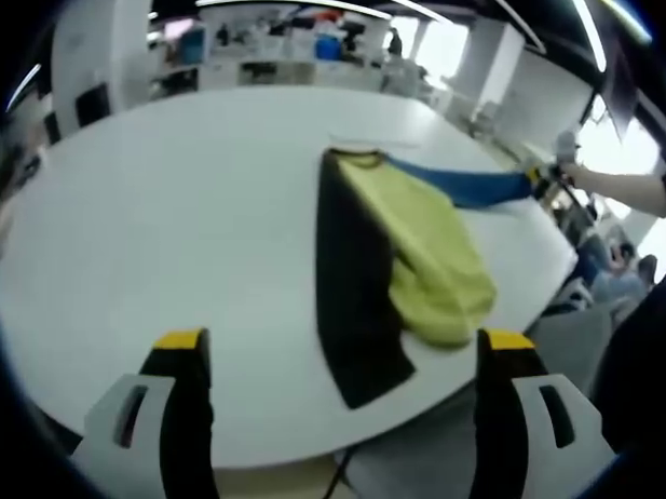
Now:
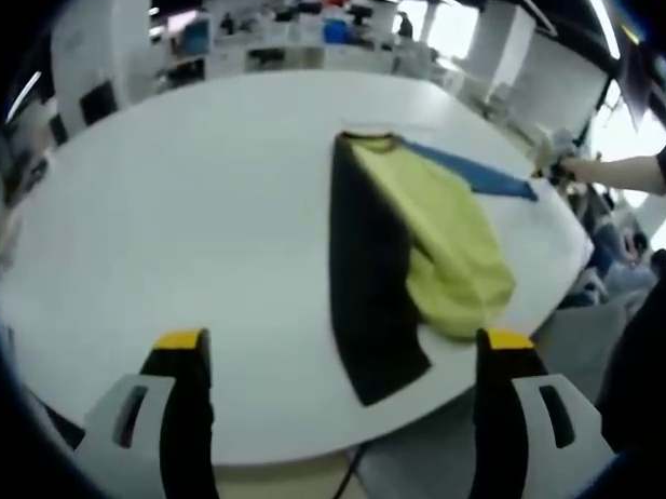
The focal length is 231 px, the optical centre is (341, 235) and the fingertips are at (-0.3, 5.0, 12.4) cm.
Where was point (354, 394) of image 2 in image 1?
[340, 398]
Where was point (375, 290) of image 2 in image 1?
[359, 298]
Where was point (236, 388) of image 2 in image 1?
[232, 391]
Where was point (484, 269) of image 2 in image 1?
[465, 279]
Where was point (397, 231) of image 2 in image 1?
[381, 243]
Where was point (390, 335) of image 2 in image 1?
[374, 341]
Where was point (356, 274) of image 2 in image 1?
[341, 283]
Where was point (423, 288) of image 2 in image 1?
[406, 297]
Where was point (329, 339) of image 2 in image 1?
[316, 345]
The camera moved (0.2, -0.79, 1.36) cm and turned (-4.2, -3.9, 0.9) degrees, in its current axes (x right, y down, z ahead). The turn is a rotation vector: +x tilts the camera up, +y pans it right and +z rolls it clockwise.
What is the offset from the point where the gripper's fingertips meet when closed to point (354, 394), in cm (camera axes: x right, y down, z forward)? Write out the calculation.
Match in image 1: (340, 398)
Lens distortion: too large to triangulate
Depth ≈ 19.4 cm
Right of the camera ≈ 1.3 cm
Down from the camera ≈ 16.1 cm
From the fingertips = (right, down, depth) - fingertips = (1.3, 16.1, 19.4) - (-0.3, 5.0, 12.4) = (1.6, 11.1, 7.0) cm
If I closed now, would that point be between the fingertips? no
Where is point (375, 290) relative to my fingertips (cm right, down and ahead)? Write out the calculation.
Match in image 1: (359, 298)
Lens distortion: too large to triangulate
Depth ≈ 25.6 cm
Right of the camera = (x - centre x) · depth / focal length = (375 - 341) · 25.6 / 231 = 3.8 cm
Down from the camera = (y - centre y) · depth / focal length = (290 - 235) · 25.6 / 231 = 6.1 cm
From the fingertips = (right, down, depth) - fingertips = (3.8, 6.1, 25.6) - (-0.3, 5.0, 12.4) = (4.1, 1.1, 13.2) cm
If I closed now, would that point be between the fingertips? no
